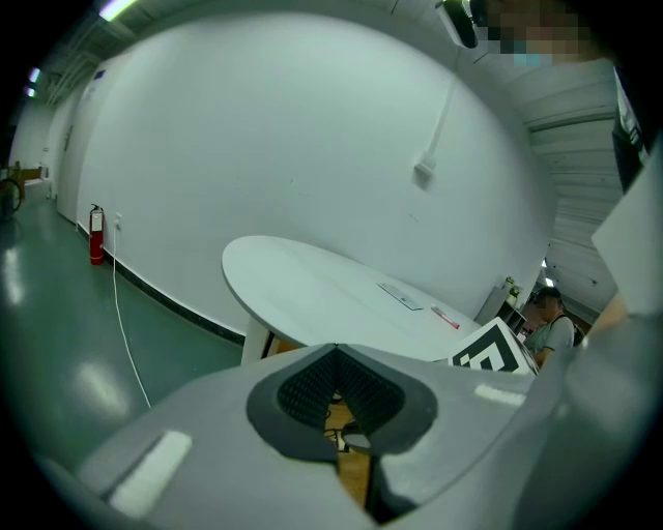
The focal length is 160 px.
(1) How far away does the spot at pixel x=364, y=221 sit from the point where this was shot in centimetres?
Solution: 68.4cm
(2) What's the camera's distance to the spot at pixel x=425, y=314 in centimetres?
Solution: 40.5cm
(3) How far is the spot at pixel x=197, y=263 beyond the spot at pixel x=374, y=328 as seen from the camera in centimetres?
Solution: 45.1cm
